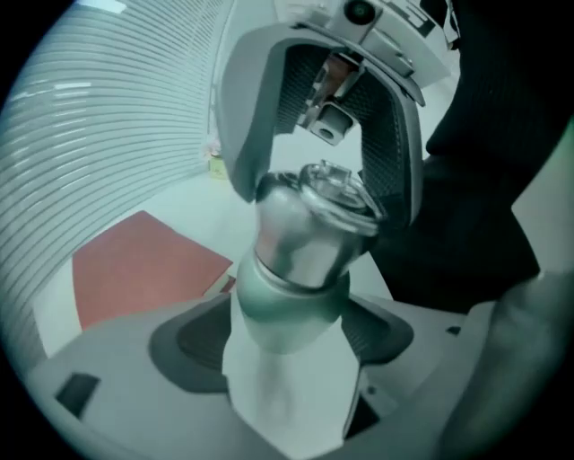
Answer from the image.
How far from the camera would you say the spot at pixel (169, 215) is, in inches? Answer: 9.9
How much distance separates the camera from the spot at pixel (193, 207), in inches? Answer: 11.5
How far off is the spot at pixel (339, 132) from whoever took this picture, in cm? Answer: 11.9
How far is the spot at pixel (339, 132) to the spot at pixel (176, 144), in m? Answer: 0.546
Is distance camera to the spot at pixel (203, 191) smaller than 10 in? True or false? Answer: False.
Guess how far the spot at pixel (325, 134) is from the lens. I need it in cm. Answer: 12.8
